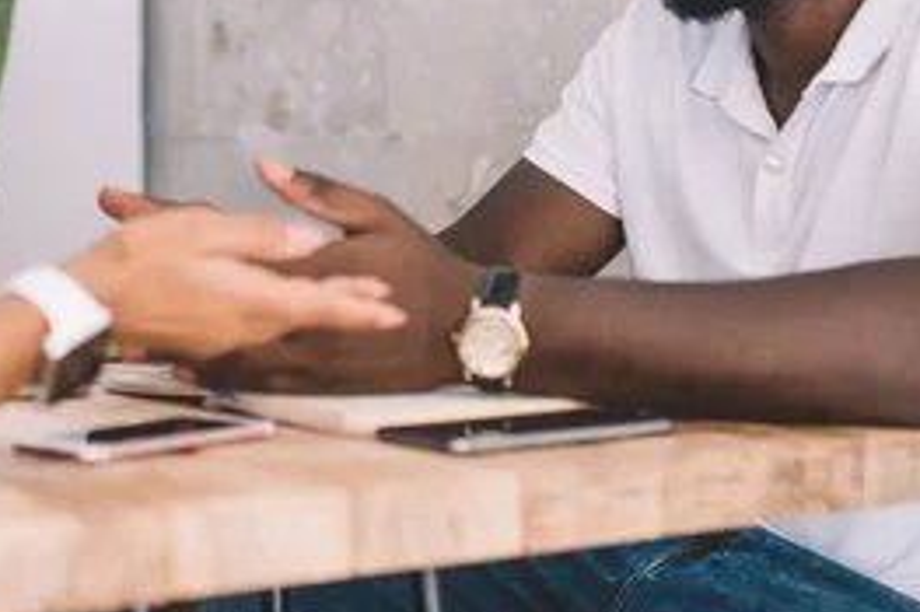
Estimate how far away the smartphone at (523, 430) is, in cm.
123.1
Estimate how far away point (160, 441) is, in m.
1.216
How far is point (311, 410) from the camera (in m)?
1.338
